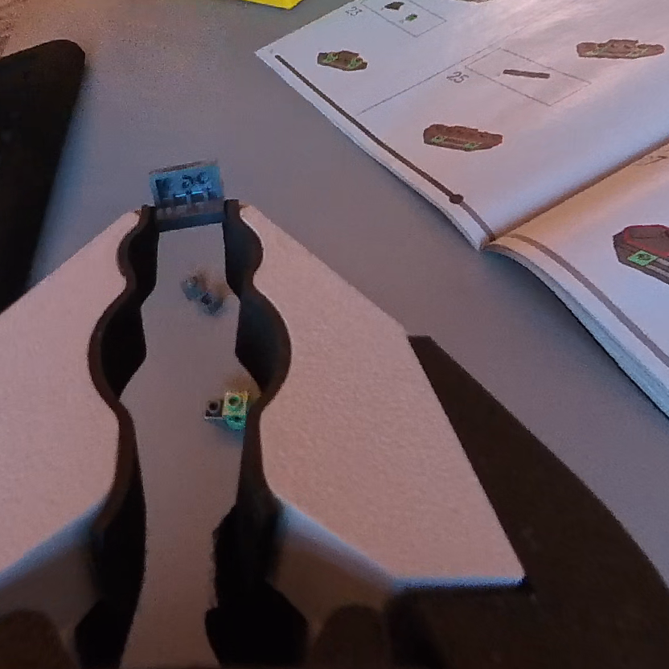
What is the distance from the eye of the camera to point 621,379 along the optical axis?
21.1 centimetres

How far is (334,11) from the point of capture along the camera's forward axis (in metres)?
0.366

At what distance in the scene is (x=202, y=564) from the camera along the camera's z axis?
19.3cm

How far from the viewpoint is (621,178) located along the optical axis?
0.240m

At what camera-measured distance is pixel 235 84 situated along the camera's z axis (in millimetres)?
339

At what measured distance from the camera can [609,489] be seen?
0.194 m

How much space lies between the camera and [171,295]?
0.258 meters

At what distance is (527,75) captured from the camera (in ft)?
0.970
